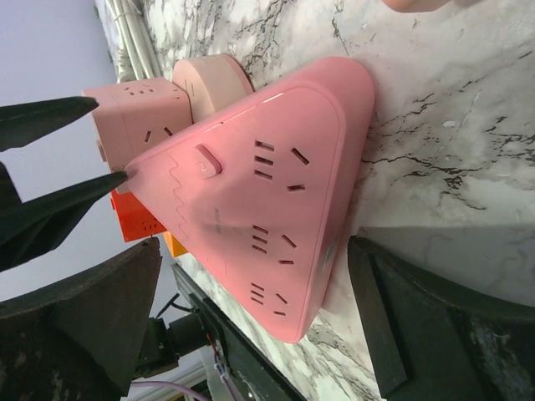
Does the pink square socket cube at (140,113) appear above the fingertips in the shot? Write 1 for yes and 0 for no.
1
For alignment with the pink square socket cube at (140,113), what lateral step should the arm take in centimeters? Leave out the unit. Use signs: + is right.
-7.4
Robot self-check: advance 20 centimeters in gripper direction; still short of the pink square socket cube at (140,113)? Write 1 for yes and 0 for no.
0
